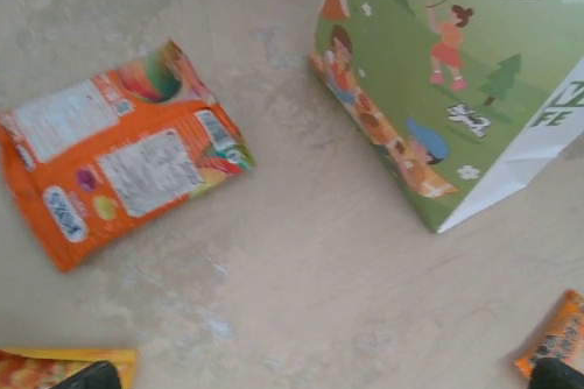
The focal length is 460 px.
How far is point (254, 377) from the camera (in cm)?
30.6
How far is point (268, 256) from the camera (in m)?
0.342
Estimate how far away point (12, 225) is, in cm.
32.0
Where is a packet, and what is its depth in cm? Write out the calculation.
Location: (108, 151)
Edge pixels: (15, 197), (208, 89)
Apparent size = sqrt((208 - 15)^2 + (197 - 89)^2) = 221 px
Real size: about 16.1 cm
Depth = focal length * real size / apparent size = 460 * 16.1 / 221 = 33.5 cm
